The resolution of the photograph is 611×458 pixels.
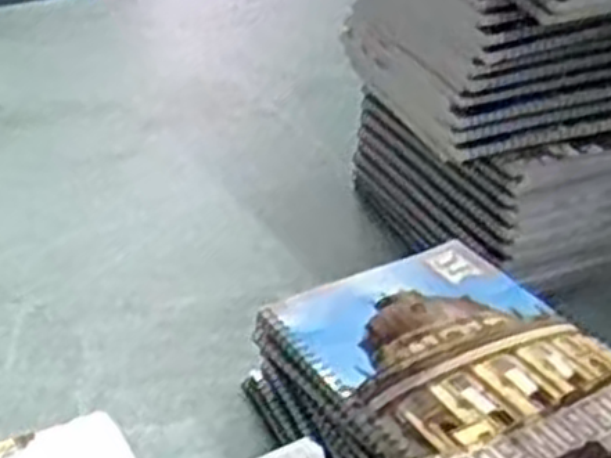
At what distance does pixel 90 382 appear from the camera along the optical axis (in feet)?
2.24

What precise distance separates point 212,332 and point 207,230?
13.7cm

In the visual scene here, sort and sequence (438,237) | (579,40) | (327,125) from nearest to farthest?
(579,40) → (438,237) → (327,125)

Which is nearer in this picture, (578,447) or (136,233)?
(578,447)

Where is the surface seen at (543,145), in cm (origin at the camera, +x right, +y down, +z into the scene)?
(16.0, -5.6, 73.8)

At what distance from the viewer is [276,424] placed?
2.110 feet

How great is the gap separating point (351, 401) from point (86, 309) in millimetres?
267

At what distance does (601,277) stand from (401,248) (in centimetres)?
14.9

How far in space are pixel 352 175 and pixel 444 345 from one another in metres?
0.32

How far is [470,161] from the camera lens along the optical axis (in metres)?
0.73

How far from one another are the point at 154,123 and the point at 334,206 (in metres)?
0.22

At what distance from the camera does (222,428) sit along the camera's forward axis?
656mm

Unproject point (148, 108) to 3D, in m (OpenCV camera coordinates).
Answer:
(-0.153, -0.117, 1.017)

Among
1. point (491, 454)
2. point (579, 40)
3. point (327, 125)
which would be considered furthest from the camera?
point (327, 125)

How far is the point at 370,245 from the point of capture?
83.3cm

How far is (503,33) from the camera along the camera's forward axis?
67.9 cm

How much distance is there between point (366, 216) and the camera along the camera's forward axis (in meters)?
0.86

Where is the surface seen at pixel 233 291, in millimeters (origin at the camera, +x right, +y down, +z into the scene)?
(-54, 46, 776)

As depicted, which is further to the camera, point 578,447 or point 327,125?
point 327,125

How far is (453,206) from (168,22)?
51.9cm

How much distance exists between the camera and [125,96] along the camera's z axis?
103.6cm

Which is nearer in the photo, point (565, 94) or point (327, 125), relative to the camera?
point (565, 94)

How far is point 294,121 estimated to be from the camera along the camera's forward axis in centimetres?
99.9
